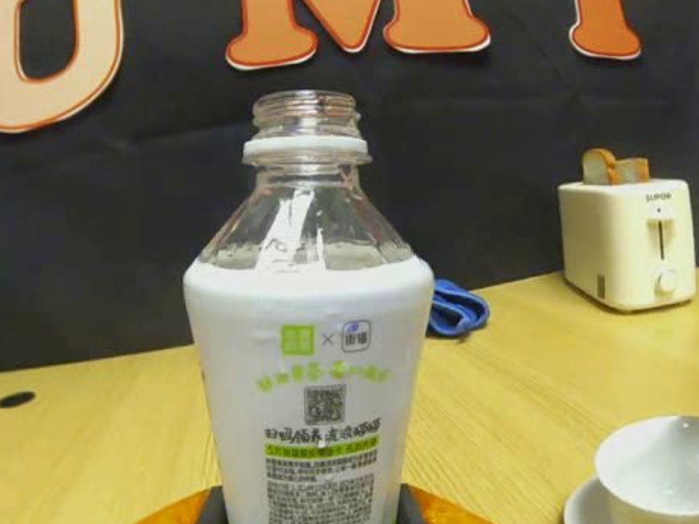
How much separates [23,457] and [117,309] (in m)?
0.313

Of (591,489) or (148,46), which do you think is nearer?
(591,489)

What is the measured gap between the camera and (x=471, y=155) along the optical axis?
655mm

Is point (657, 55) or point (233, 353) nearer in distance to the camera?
point (233, 353)

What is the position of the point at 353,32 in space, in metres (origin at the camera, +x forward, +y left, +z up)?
(0.578, -0.011, 0.344)

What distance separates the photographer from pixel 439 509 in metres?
0.125

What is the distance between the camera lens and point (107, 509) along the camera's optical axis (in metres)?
0.258

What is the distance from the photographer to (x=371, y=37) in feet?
1.923

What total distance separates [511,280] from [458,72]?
35.8 cm

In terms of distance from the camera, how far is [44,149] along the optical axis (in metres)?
0.540

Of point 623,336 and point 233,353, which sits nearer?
point 233,353

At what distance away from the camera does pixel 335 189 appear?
0.111 meters

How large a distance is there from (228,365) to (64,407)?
0.477m

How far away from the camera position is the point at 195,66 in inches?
21.88

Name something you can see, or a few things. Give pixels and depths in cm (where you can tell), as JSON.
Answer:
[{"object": "wooden table", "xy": [49, 456], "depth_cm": 33.8}, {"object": "open white porcelain teacup", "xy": [683, 477]}, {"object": "uncapped clear plastic water bottle", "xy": [309, 383]}]

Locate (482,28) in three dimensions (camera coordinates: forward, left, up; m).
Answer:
(0.607, -0.197, 0.381)

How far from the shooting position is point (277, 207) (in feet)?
0.350

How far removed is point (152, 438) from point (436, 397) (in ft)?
0.801
